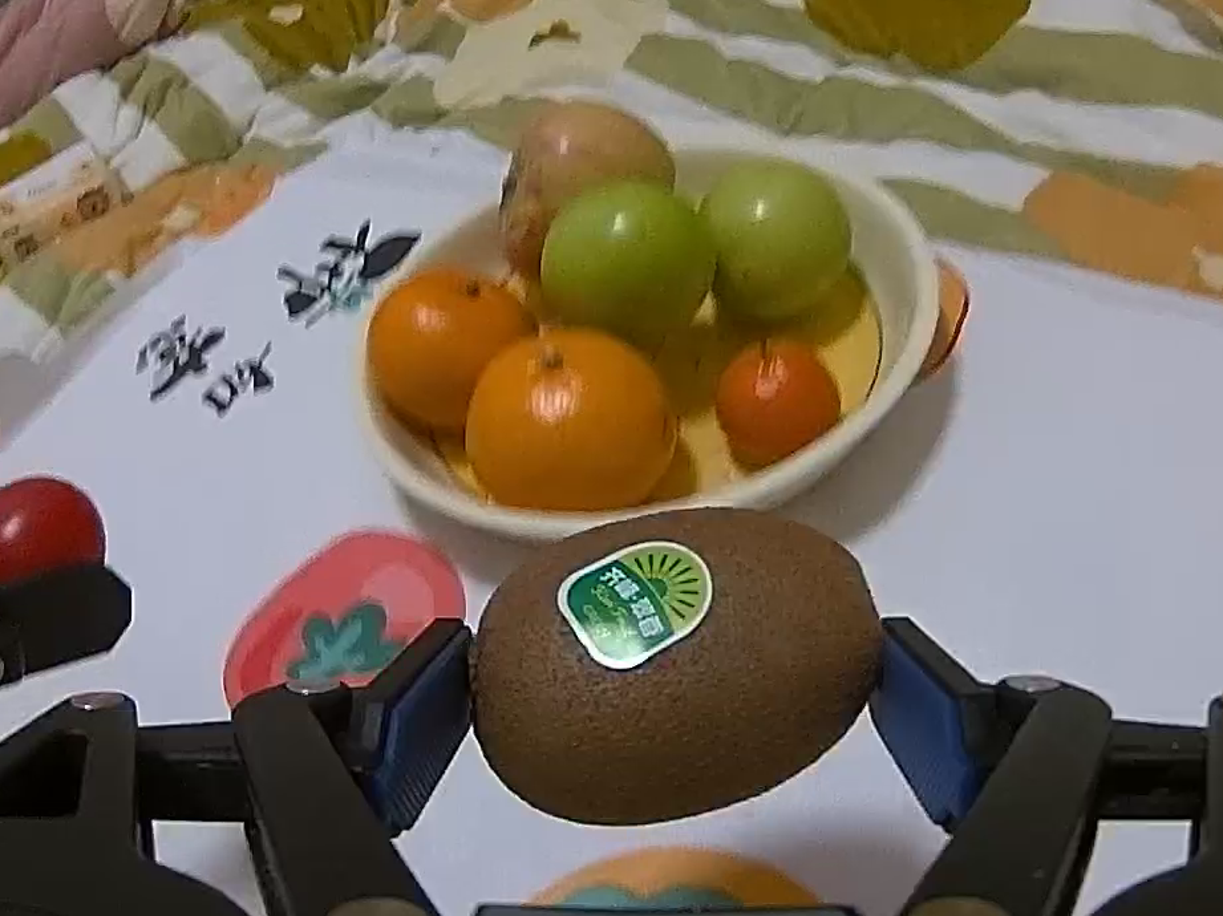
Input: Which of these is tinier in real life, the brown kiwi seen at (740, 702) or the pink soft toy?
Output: The brown kiwi.
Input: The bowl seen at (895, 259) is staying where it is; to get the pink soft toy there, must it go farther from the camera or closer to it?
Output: Closer.
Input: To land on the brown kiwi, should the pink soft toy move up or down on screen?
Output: Down.
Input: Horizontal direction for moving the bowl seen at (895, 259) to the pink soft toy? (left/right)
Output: Left.
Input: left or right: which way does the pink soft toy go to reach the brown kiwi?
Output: Right.
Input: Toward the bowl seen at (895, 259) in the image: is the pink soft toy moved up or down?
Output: Down.
